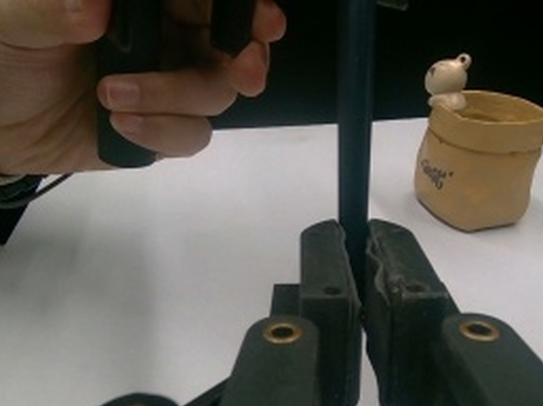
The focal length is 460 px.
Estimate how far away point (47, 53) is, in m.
0.165
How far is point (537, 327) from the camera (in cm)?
22.9
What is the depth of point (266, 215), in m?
0.323
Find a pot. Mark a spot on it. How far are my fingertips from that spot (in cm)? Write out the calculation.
Where the fingertips would meet: at (349, 255), depth: about 11.2 cm
Pot: at (480, 160), depth: about 28.5 cm
Ahead = object depth - fingertip depth = 28.5 - 11.2 = 17.3 cm
Right of the fingertips: about 9.6 cm
Down from the fingertips: about -4.9 cm
Total distance = sqrt(ahead^2 + right^2 + down^2) = sqrt(17.3^2 + 9.6^2 + (-4.9)^2) = 20.4 cm
